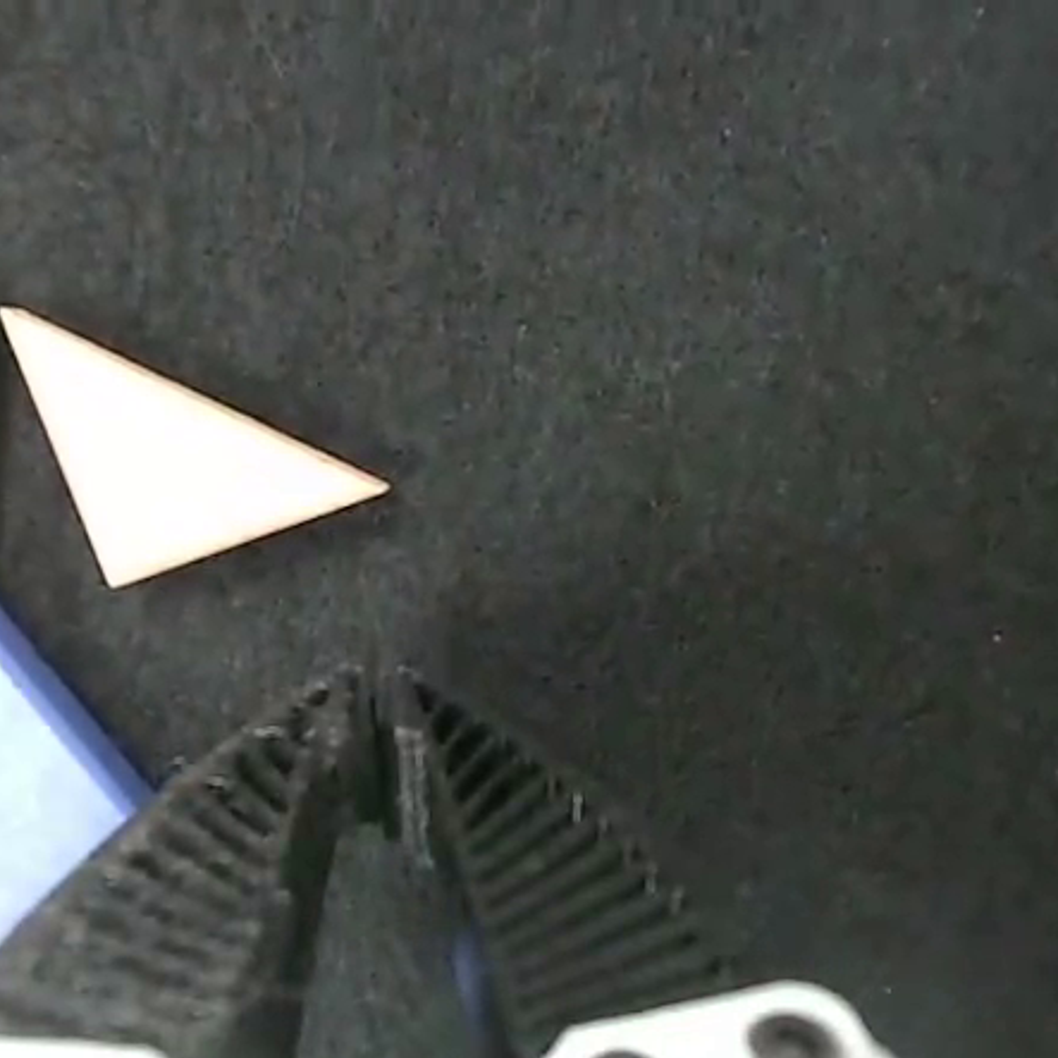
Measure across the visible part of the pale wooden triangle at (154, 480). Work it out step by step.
Actual size ~ 2.6 cm
Opposite edges: (105, 585), (196, 392)
Size in the image = sqrt((196 - 105)**2 + (585 - 392)**2) = 213 px
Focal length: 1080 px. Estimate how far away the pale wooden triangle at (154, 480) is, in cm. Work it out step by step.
Depth = focal length * actual size / size in the image = 1080 * 2.6 / 213 = 13.2 cm
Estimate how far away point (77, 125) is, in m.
0.134
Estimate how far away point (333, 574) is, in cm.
13.7
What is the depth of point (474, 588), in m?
0.137
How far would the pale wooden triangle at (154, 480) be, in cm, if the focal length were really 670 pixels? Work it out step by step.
Depth = focal length * actual size / size in the image = 670 * 2.6 / 213 = 8.2 cm
